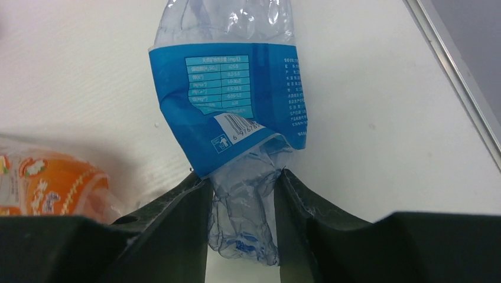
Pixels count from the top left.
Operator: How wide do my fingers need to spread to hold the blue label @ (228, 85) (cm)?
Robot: 6.9 cm
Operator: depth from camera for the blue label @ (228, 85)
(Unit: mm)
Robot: 116 mm
